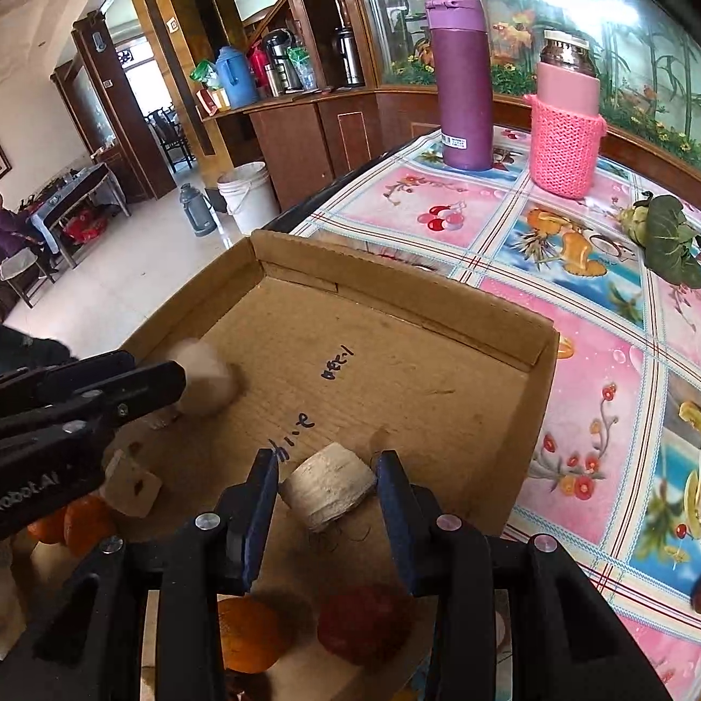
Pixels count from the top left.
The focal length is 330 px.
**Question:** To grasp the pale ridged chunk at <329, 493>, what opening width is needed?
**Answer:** 1.3 in

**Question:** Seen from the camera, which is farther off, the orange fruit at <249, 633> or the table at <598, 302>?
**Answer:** the table

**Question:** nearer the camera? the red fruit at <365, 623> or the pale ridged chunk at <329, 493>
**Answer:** the red fruit

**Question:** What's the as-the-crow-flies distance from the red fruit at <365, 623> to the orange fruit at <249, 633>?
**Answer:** 1.6 in

